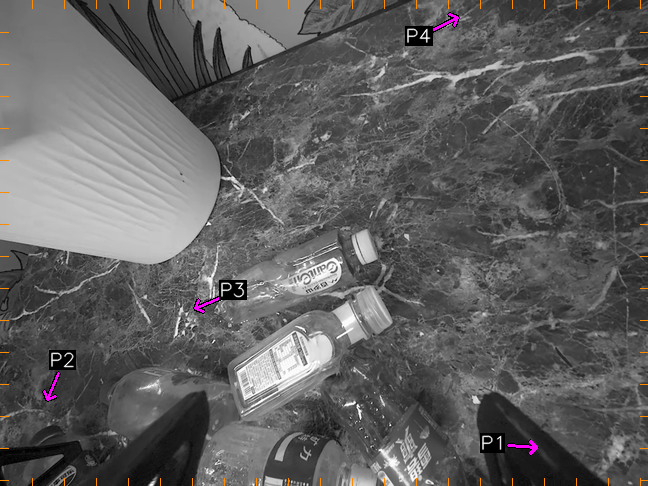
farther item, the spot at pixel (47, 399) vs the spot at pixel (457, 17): spot at pixel (47, 399)
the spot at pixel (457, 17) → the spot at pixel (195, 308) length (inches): 19.6
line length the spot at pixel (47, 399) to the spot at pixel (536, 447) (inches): 25.5
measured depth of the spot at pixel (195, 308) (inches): 15.1
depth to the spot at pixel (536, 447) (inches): 2.3
